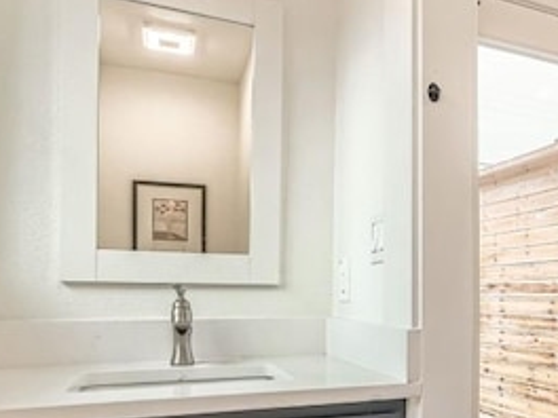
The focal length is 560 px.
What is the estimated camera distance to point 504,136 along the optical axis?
1.84 metres

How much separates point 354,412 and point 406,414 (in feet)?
0.42

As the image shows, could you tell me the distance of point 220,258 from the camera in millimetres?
1696

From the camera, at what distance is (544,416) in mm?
1740

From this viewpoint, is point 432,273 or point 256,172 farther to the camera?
point 256,172

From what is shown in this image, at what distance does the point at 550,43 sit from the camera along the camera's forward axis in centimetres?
187

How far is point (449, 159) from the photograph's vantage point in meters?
1.22

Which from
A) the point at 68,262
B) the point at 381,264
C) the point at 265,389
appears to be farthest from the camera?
the point at 68,262

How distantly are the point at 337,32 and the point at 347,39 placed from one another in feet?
0.41

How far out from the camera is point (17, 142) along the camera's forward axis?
65.1 inches

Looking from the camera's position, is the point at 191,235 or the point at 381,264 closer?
the point at 381,264

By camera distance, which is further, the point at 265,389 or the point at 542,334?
the point at 542,334

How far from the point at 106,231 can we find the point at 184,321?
33 centimetres

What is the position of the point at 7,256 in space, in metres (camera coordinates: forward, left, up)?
(1.61, 0.66, -0.14)

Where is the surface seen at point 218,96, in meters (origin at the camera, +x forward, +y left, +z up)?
(1.76, 0.15, 0.31)

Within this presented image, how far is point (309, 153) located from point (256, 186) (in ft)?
0.67

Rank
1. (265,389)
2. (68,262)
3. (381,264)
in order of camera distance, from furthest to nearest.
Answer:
(68,262), (381,264), (265,389)

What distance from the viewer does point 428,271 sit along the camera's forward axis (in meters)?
1.18

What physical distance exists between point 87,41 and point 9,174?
40 centimetres

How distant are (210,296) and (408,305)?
2.26 feet

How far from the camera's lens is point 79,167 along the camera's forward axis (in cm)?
166

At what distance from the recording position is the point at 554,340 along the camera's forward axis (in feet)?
5.81

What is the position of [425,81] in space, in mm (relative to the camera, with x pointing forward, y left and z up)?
(1234, -327, 274)
